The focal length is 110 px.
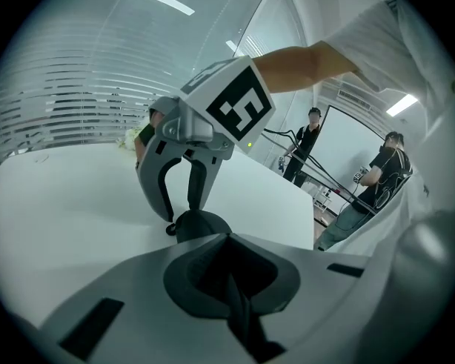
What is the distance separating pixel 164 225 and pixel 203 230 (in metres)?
0.070

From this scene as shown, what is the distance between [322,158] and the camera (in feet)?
3.501

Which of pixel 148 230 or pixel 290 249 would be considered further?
pixel 148 230

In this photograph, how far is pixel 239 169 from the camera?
472mm

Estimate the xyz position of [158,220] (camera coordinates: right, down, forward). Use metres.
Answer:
(-0.106, 0.059, 0.150)

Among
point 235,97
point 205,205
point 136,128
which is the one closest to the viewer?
point 235,97

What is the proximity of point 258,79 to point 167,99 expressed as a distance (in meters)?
0.094

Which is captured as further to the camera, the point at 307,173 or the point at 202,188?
the point at 307,173

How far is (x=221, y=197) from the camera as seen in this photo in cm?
26.2

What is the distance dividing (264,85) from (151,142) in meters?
0.121

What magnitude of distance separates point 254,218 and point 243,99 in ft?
0.738

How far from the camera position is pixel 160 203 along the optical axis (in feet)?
0.413

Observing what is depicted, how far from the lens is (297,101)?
128.6 cm

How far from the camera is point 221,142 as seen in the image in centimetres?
12.7

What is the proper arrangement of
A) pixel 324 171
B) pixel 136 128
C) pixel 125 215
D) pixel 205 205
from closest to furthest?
pixel 125 215 → pixel 205 205 → pixel 136 128 → pixel 324 171

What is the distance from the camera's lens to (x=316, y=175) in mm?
1135

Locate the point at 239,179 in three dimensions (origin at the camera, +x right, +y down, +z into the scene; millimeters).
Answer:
(43, -11, 394)

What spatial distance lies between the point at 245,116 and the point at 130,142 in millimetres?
345

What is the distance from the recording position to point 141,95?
262mm

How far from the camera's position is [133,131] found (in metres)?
0.258

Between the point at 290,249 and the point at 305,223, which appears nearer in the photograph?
the point at 290,249

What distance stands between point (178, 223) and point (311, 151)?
1.501 m

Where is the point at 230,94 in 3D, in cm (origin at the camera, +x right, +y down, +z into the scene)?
(0.3, -7.3, 8.0)
